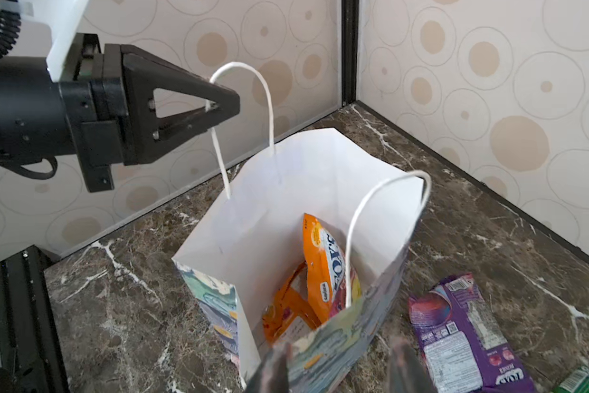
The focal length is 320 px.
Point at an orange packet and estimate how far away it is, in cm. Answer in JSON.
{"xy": [324, 256], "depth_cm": 37.3}
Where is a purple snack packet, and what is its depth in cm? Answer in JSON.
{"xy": [476, 367], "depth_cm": 40.4}
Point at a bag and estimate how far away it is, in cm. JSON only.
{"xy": [315, 175], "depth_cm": 36.6}
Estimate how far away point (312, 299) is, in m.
0.38
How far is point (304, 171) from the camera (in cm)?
35.9
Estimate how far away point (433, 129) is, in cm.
72.7
